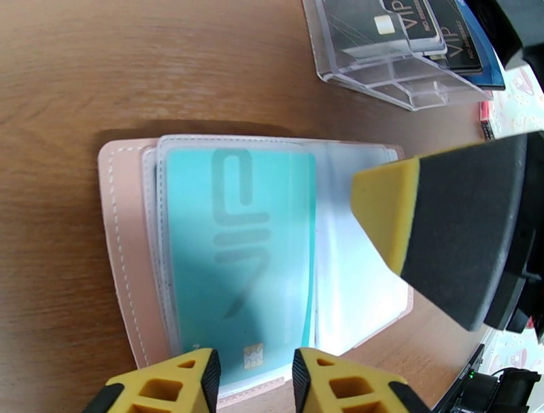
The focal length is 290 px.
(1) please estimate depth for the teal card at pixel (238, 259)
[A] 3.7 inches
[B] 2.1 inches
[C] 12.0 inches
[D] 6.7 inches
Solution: [A]
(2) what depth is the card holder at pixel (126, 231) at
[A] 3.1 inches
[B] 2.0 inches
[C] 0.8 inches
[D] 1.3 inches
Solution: [A]
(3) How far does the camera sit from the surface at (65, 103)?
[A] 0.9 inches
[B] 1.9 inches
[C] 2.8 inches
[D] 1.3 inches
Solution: [C]
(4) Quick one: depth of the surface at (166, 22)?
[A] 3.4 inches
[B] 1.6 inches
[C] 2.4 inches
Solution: [A]
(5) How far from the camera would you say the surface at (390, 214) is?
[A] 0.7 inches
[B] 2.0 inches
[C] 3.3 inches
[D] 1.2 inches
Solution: [C]
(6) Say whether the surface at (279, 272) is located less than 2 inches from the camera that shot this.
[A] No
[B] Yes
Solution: [A]
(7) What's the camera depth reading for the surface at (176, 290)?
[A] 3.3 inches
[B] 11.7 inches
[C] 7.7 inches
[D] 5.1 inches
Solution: [A]
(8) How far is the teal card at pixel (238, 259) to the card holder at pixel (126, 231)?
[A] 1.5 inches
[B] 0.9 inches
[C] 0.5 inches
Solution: [A]
